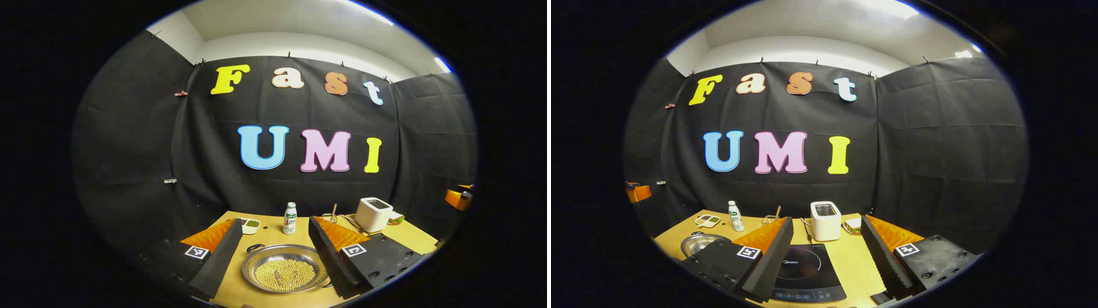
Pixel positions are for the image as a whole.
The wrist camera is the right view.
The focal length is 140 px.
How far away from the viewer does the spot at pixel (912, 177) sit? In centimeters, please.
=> The camera is 93.6 centimeters from the spot at pixel (912, 177).
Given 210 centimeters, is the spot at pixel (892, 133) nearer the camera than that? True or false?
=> true
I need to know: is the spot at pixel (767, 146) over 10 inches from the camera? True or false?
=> true
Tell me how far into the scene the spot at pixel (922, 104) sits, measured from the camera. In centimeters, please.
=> About 83.4 centimeters from the camera.
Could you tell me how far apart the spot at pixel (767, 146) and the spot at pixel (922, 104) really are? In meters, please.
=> It's about 1.285 meters.
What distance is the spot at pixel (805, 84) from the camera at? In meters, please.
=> About 1.036 meters.
